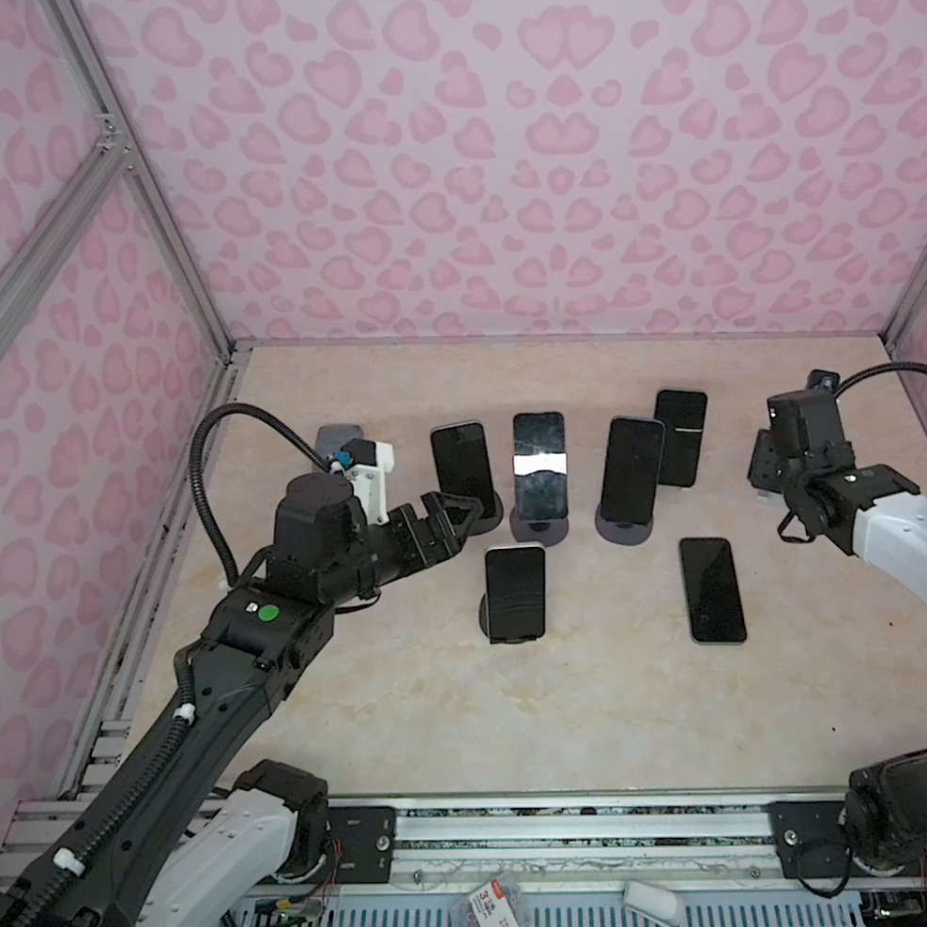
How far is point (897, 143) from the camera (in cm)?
99.0
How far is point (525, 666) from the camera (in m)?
0.875
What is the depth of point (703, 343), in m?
1.243
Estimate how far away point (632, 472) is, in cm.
91.4
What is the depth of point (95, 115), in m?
0.904
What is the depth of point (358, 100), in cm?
93.7
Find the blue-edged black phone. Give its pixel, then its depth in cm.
(634, 452), 92.0 cm
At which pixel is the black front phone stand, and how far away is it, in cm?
(492, 640), 86.1 cm
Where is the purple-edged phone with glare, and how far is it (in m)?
(540, 462), 0.941 m
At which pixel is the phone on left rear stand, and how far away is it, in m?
(463, 455), 0.913 m
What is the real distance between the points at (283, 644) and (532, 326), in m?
0.798
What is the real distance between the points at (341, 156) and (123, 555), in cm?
63.9
